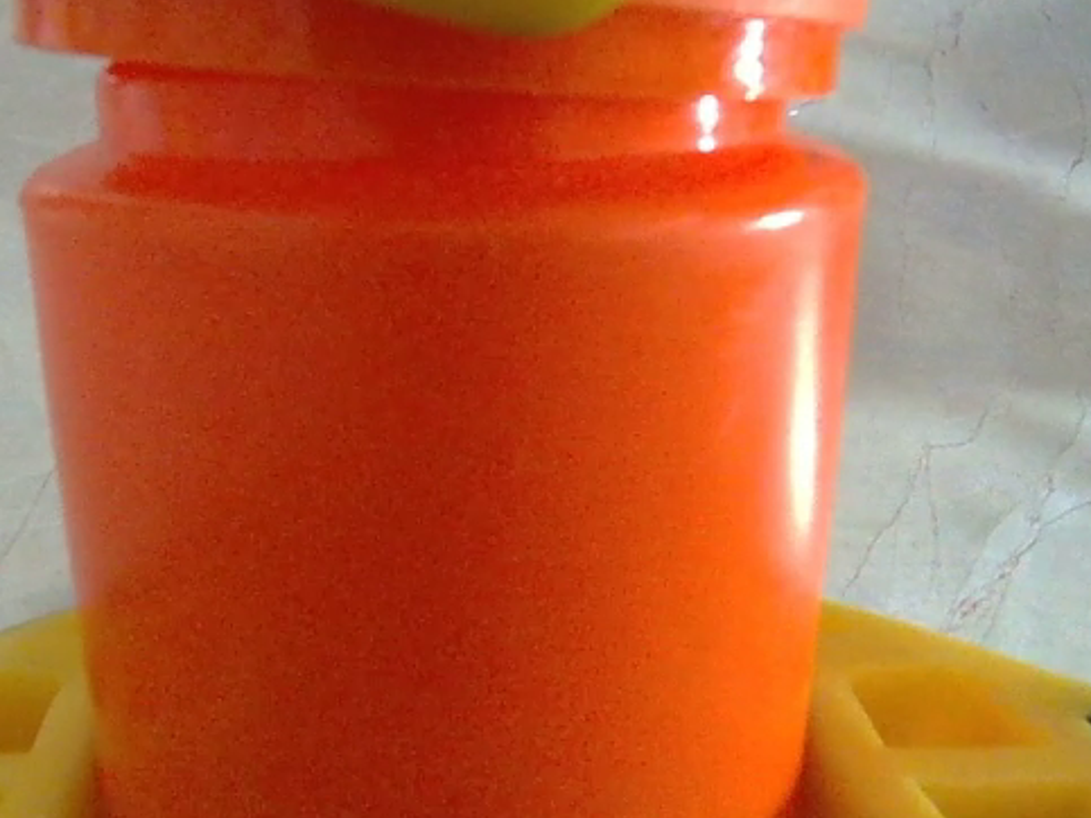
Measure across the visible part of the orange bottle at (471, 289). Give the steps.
Physical span ≈ 5.0 cm
Endpoints: (37, 289), (852, 289)
Apparent span = 852 - 37 = 815 px
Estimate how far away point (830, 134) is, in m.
0.347
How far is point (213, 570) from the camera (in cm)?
5.1
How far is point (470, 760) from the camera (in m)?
0.051
